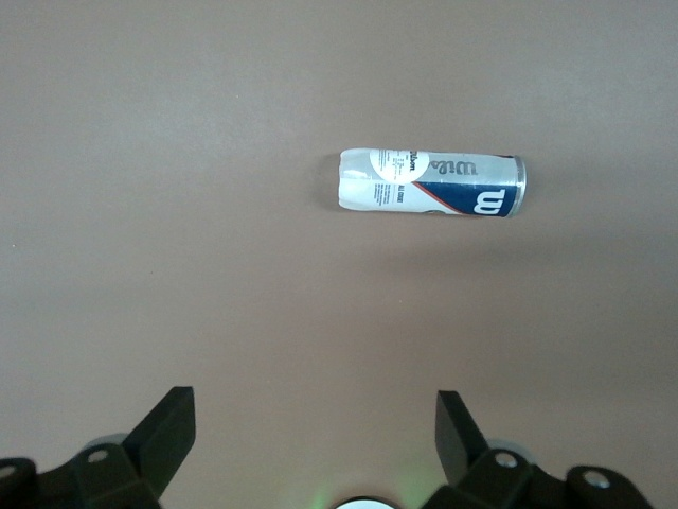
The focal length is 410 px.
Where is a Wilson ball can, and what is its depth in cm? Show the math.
Pixel: (431, 182)
Edges: (337, 178), (526, 186)
Size in the image = √((526 − 337)² + (186 − 178)²) = 189 px
Actual size ≈ 21.7 cm
Distance = focal length × actual size ÷ size in the image = 410 × 21.7 ÷ 189 = 47.1 cm
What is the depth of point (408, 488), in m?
0.673
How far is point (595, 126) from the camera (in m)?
0.522
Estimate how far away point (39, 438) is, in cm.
66.2
